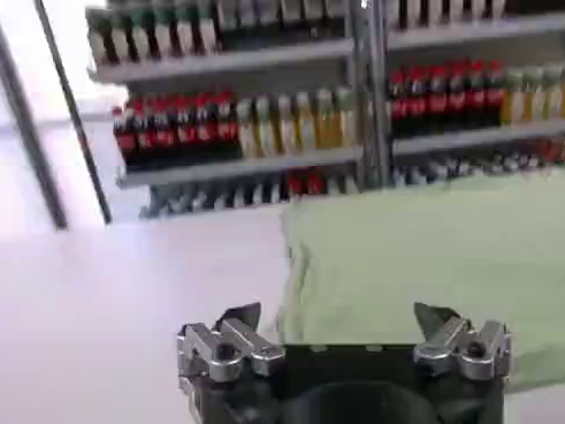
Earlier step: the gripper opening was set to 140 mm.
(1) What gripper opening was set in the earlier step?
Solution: 140 mm
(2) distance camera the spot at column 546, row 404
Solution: 0.24 metres
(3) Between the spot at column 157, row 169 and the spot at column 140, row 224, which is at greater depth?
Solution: The spot at column 157, row 169
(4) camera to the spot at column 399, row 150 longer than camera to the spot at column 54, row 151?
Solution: No
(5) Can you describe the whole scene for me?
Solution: A dark gripper with metal parts is at the bottom of the view, facing a white table with a pale green cloth lying on it. Behind the table are shelves lined with rows of bottles, some dark with red caps and others yellow. The background is slightly blurry, and bright light comes in on the left.
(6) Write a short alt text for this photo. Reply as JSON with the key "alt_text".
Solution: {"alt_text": "A robot gripper over a white table with a pale green cloth, with shelves of bottled drinks behind"}
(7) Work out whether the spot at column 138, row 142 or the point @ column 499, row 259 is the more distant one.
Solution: The spot at column 138, row 142
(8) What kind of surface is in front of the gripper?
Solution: It is a plain white surface, like a tabletop.
